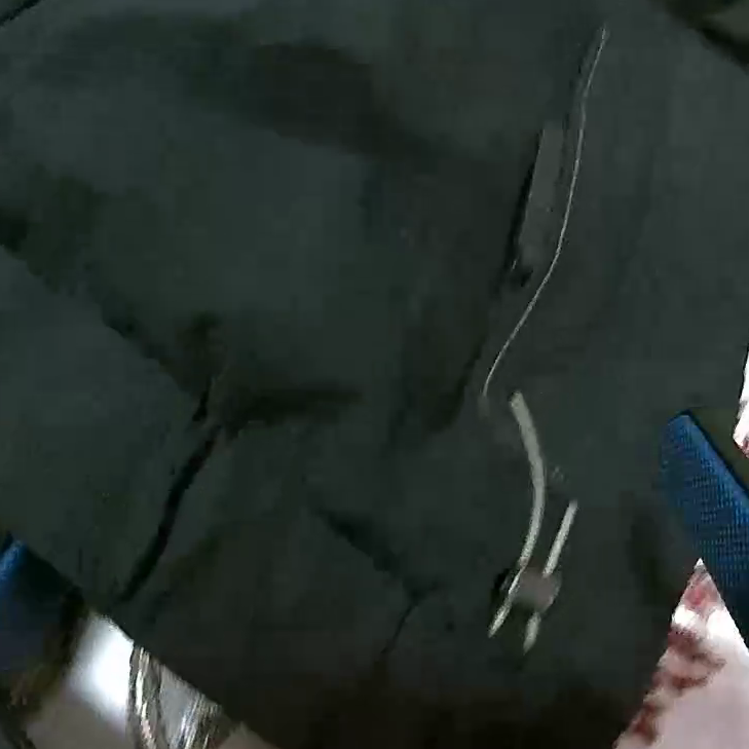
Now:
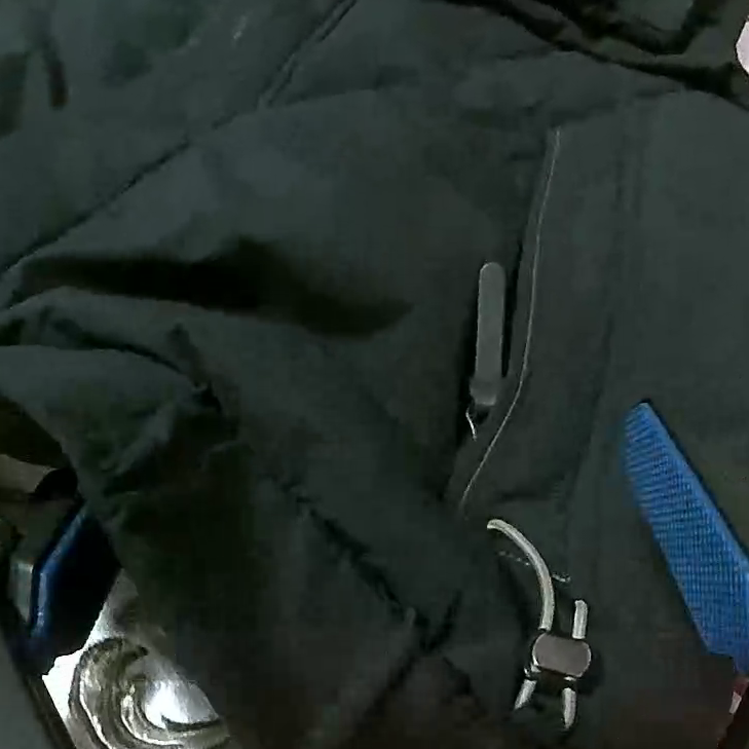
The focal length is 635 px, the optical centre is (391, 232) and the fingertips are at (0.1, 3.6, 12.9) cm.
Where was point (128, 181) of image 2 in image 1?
out of view
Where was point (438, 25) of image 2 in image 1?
out of view
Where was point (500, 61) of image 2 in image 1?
out of view
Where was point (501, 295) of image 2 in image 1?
[556, 158]
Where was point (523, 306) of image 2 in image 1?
[566, 176]
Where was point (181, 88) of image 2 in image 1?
out of view
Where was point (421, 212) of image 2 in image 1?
[478, 50]
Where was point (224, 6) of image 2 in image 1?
out of view
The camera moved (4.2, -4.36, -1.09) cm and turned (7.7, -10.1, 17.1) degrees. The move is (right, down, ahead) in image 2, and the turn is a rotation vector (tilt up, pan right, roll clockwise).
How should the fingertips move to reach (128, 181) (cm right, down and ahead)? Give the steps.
Same point in image 1: out of view, so can't triangulate
Estimated depth ≈ 22.1 cm
Right of the camera ≈ -9.8 cm
Down from the camera ≈ -1.9 cm
Offset = (right, down, depth) - fingertips = (-9.8, -1.9, 22.1) - (0.1, 3.6, 12.9) = (-9.9, -5.5, 9.2) cm
Would closing now pinch that exact spot? no
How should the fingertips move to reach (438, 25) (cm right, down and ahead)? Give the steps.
Same point in image 1: out of view, so can't triangulate
Estimated depth ≈ 30.5 cm
Right of the camera ≈ 2.3 cm
Down from the camera ≈ -10.4 cm
Offset = (right, down, depth) - fingertips = (2.3, -10.4, 30.5) - (0.1, 3.6, 12.9) = (2.2, -14.0, 17.6) cm
Would closing now pinch that exact spot? no
